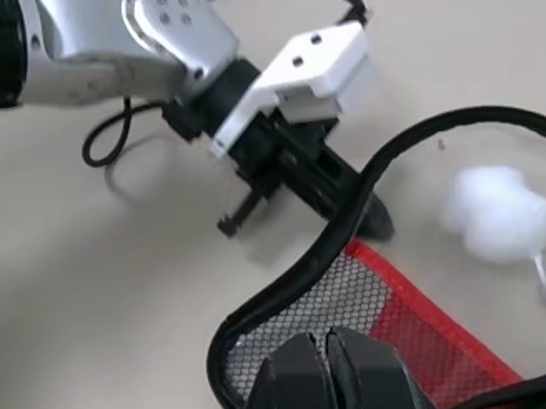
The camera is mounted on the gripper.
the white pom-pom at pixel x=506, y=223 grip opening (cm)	4.7
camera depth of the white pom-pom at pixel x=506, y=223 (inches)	14.6
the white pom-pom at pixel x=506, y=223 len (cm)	6.6
